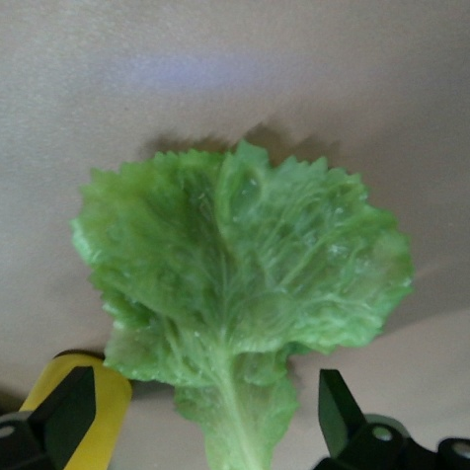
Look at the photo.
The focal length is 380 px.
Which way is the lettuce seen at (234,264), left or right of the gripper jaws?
Right.

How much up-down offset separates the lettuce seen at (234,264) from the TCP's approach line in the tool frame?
Up by 55mm.

